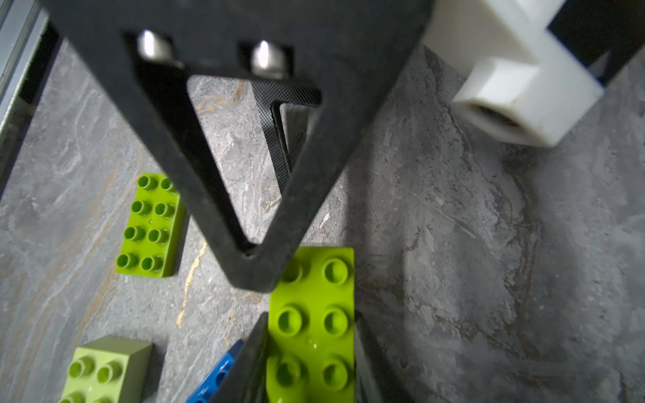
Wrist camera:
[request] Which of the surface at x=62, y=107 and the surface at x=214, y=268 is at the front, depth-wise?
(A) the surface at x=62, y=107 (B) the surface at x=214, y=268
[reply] (B) the surface at x=214, y=268
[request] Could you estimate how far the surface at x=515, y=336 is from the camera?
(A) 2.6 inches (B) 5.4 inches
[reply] (B) 5.4 inches
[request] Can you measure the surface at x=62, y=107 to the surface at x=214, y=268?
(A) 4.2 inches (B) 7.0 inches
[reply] (B) 7.0 inches
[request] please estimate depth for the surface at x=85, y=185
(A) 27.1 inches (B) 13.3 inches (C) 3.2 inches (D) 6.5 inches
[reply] (D) 6.5 inches
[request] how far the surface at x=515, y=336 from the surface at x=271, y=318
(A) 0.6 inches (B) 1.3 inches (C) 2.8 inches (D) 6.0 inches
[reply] (D) 6.0 inches
